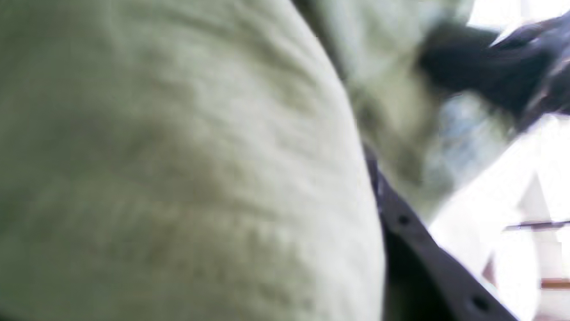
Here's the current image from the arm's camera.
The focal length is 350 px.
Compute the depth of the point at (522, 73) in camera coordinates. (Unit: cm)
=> 23.5cm
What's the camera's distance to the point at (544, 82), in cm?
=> 23.2cm
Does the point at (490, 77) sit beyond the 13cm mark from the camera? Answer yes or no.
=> yes
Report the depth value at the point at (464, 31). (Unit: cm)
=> 26.6cm
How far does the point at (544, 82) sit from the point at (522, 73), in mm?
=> 16mm
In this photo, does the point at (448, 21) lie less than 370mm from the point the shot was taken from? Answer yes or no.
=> yes
